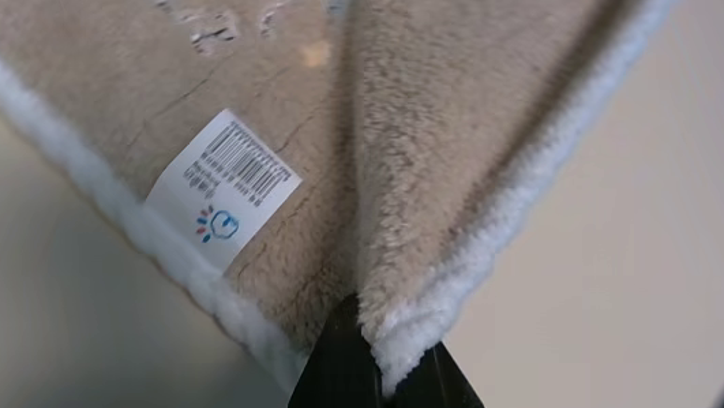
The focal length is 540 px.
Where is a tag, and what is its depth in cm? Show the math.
Pixel: (220, 187)
Opposite edges: (183, 232), (264, 144)
Size in pixels = √((264 - 183)² + (232 - 144)²) = 120 px
Actual size ≈ 2.6 cm
Distance from the camera = focal length × actual size / size in pixels = 540 × 2.6 / 120 = 11.7 cm
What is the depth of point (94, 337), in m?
0.117
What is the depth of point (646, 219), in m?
0.154
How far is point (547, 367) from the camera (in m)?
0.141
